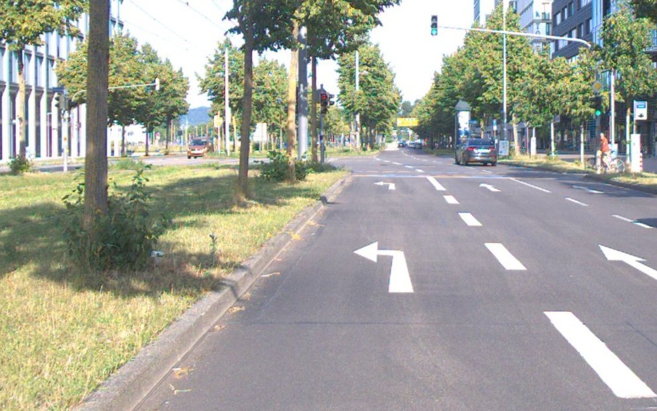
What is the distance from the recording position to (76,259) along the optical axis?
12.1 metres

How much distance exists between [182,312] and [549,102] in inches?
2018

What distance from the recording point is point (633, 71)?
1503 inches

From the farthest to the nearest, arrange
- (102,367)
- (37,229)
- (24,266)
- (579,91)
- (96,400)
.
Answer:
(579,91) > (37,229) > (24,266) > (102,367) > (96,400)

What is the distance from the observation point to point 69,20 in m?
40.9

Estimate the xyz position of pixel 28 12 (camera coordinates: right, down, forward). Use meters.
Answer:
(-10.79, -6.66, 38.84)

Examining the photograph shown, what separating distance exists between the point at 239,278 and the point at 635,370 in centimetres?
455

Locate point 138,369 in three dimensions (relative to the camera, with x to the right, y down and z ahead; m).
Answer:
(-1.12, 0.92, 6.47)

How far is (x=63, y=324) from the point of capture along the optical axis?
7.84 m

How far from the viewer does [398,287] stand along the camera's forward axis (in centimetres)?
1092

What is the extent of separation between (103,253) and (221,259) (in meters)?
1.58

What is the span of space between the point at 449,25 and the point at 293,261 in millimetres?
31884

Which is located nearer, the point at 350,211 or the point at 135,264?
the point at 135,264

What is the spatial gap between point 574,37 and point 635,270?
106ft

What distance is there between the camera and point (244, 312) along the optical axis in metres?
9.42

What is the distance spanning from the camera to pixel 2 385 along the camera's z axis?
19.8 ft

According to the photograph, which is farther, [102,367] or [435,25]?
[435,25]

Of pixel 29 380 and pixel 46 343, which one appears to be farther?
pixel 46 343

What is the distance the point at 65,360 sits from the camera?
6.53 m

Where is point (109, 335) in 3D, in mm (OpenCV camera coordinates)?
(-1490, 845, 7460)

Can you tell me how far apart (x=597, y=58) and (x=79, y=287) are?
33.4 metres

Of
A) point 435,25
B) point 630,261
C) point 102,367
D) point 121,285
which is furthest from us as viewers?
point 435,25

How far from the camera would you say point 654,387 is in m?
6.44
